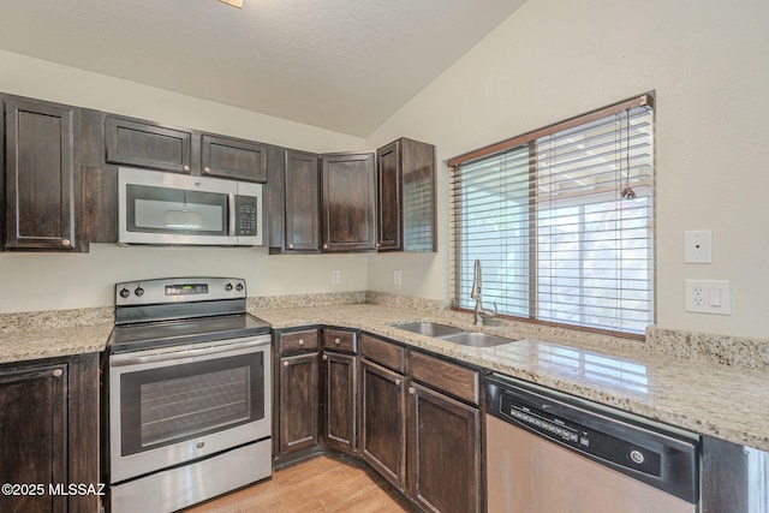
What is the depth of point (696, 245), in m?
1.32
